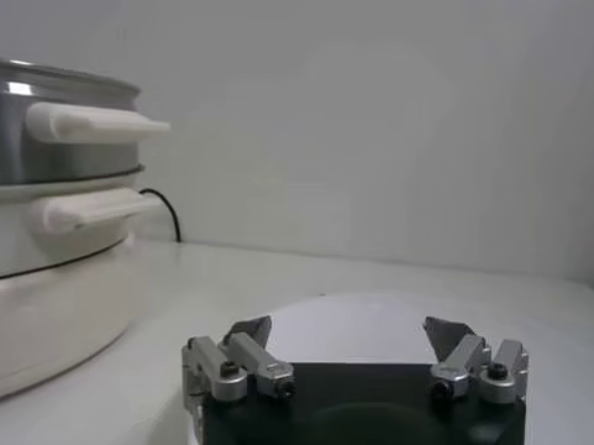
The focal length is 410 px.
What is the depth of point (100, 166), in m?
0.304
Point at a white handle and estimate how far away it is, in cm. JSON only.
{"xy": [61, 124], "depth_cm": 25.1}
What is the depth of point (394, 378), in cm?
15.4
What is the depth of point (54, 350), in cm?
29.3
